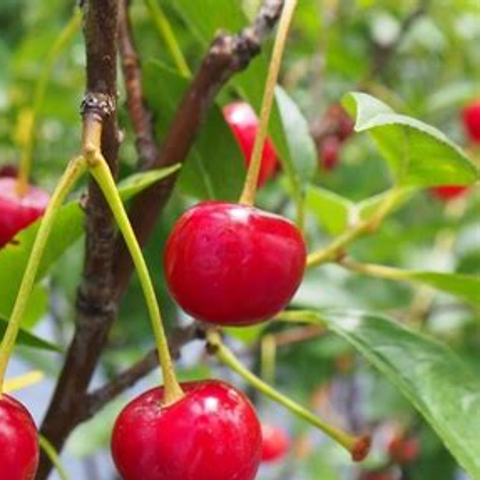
Based on the photo, the length of the cherry stem seen at 141,271 is estimated at 3.4 centimetres.
From where the picture was taken, the cherry stem seen at 141,271 is about 20.6 centimetres away.
